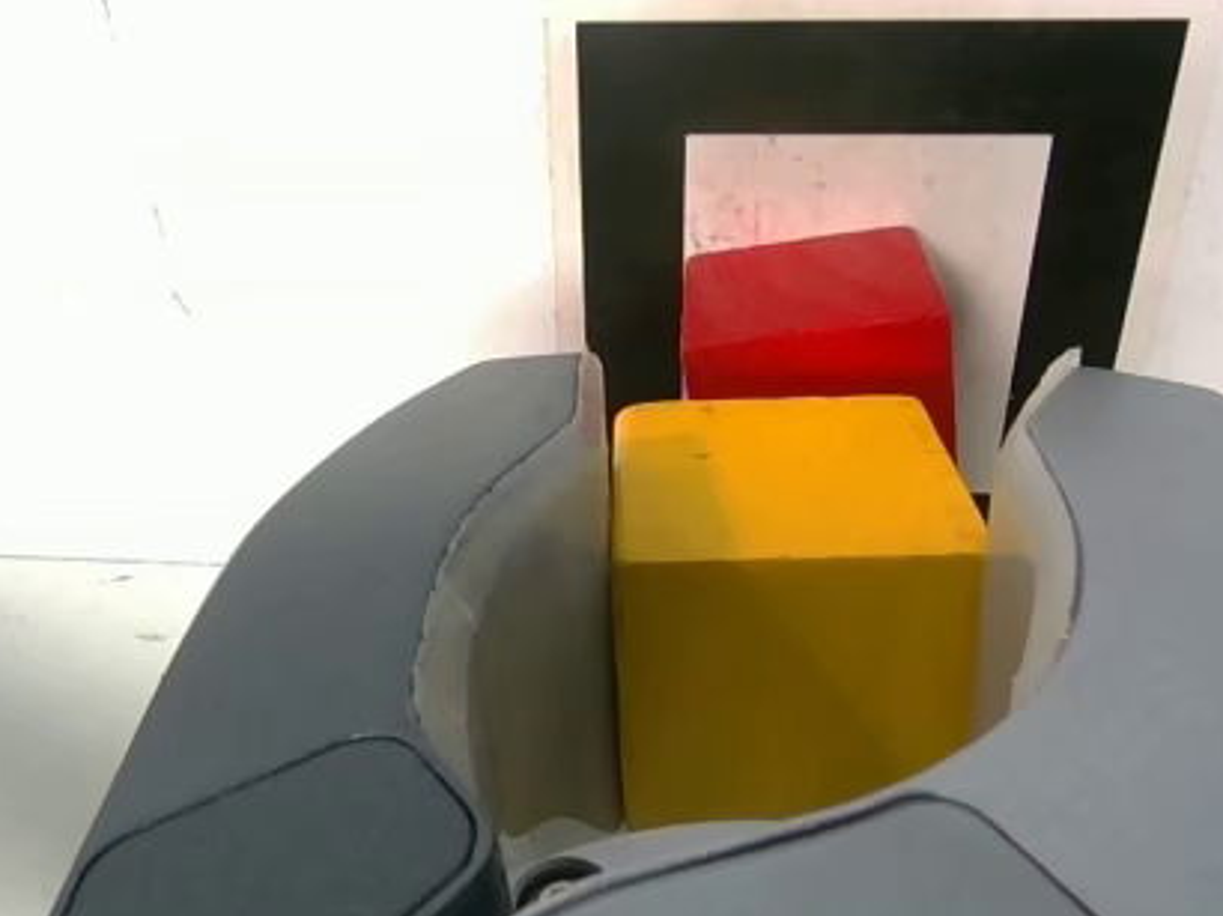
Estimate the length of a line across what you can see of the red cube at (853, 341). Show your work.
Physical span ~ 4.0 cm
Endpoints: (681, 341), (953, 341)
Apparent span = 953 - 681 = 272 px
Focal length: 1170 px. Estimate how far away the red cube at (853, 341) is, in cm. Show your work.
Depth = focal length * physical span / apparent span = 1170 * 4.0 / 272 = 17.2 cm
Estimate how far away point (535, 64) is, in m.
0.19
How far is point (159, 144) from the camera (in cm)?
20.5
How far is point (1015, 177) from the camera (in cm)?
19.8
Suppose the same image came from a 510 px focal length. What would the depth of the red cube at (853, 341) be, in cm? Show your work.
Depth = focal length * physical span / apparent span = 510 * 4.0 / 272 = 7.5 cm
